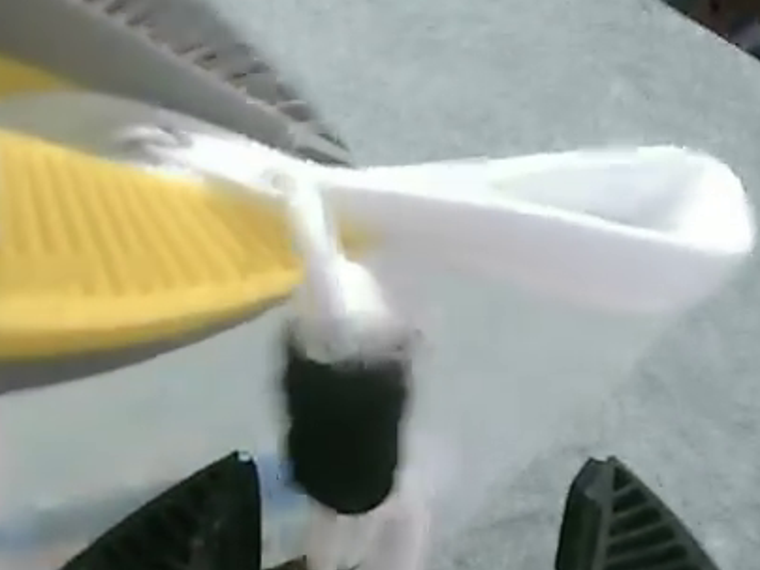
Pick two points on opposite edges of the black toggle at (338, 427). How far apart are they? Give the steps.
True size: about 1.6 cm
Edge pixels: (291, 421), (399, 435)
Size in the image = sqrt((399 - 291)^2 + (435 - 421)^2) = 109 px
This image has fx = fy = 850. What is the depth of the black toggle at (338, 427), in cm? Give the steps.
Distance = focal length * true size / size in the image = 850 * 1.6 / 109 = 12.5 cm
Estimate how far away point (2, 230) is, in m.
0.08
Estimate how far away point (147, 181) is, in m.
0.10
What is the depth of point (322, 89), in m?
0.44
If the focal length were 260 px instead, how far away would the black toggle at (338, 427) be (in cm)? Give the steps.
Distance = focal length * true size / size in the image = 260 * 1.6 / 109 = 3.8 cm
